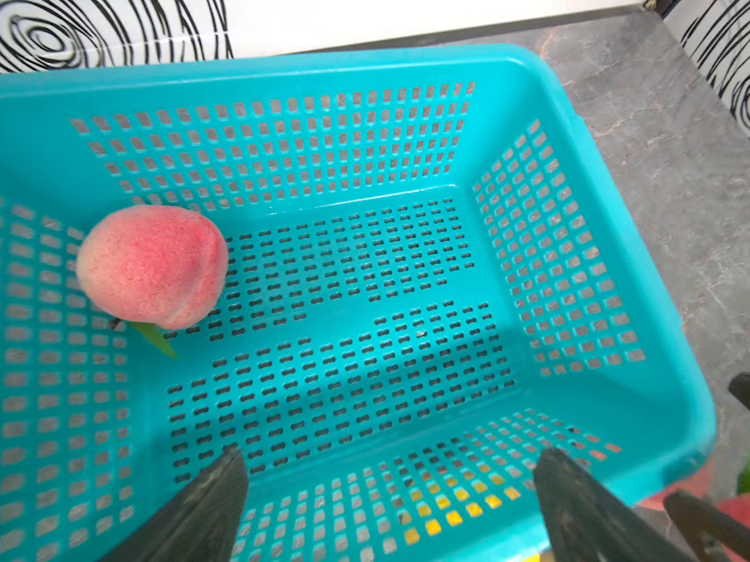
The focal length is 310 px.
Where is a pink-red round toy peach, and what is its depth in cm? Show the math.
Pixel: (153, 254)
Edge pixels: (139, 321), (165, 206)
Span in pixels = √((165 − 139)² + (321 − 206)²) = 118 px
Physical span ≈ 6.6 cm
Distance from the camera = focal length × physical span ÷ span in pixels = 310 × 6.6 ÷ 118 = 17.3 cm
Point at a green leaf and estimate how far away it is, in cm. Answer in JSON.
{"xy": [168, 352], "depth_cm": 22.5}
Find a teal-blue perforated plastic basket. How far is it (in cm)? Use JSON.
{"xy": [440, 326], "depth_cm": 26.3}
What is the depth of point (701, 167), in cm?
37.2
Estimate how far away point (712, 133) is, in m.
0.39
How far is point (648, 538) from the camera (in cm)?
6.1
